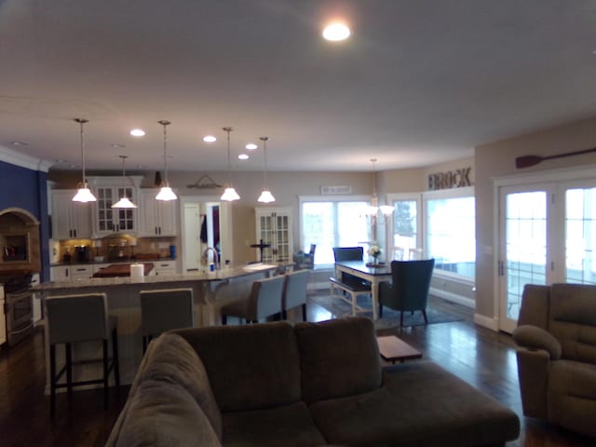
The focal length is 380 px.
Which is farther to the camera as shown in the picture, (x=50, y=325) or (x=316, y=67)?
(x=50, y=325)

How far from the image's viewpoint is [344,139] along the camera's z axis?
16.1 feet

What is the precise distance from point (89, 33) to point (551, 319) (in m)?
3.95

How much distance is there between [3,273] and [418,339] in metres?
6.04

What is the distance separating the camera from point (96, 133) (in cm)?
427

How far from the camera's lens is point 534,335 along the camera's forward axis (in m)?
3.01

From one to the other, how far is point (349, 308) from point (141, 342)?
367cm

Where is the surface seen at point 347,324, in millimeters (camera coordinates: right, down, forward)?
(357, 724, 2758)

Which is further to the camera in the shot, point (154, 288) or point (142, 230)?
point (142, 230)

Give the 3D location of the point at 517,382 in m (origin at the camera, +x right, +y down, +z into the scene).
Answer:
(2.11, 1.53, 3.71)

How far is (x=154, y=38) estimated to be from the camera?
6.84 ft

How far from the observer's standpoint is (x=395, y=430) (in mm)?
2086

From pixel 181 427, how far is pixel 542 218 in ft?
15.9

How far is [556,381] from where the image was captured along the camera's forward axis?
2840mm

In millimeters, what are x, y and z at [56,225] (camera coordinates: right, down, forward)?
(-4433, 43, 7059)

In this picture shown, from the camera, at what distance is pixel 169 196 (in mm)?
4188

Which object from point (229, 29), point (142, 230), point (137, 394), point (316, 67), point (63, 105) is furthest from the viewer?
point (142, 230)

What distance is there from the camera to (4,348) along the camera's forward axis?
16.4 ft

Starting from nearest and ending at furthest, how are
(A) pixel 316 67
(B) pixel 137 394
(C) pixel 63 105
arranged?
1. (B) pixel 137 394
2. (A) pixel 316 67
3. (C) pixel 63 105

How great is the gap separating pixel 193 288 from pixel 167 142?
1953 mm

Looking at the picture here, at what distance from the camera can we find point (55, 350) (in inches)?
147

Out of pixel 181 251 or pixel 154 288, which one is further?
pixel 181 251

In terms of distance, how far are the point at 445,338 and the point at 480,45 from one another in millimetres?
3899
